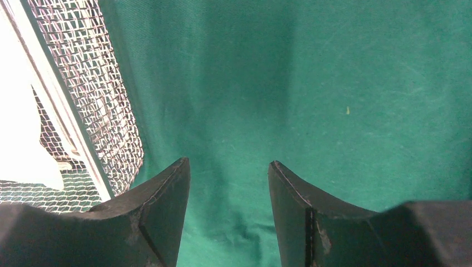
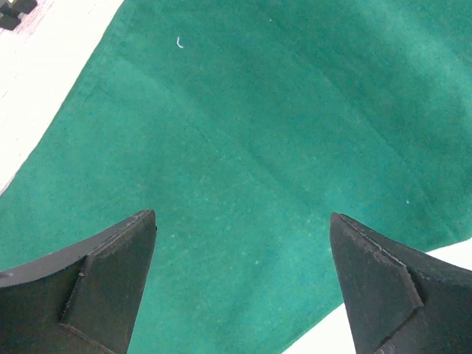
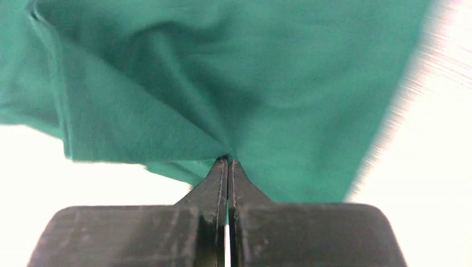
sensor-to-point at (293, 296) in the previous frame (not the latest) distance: 27.7cm
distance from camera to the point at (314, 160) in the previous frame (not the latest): 23.7cm
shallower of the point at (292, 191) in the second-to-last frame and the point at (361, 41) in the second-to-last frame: The point at (361, 41) in the second-to-last frame
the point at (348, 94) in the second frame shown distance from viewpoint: 19.9cm
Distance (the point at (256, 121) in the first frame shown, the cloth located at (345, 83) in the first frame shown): 6.4cm
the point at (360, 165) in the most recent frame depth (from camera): 30.0cm
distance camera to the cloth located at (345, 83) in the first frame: 15.8cm
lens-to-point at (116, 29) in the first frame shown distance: 15.4cm
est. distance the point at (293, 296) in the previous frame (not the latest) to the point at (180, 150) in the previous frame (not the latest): 16.0cm
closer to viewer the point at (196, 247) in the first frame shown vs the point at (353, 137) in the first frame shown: The point at (353, 137) in the first frame shown
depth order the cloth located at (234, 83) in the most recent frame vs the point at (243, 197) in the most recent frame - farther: The cloth located at (234, 83) in the most recent frame
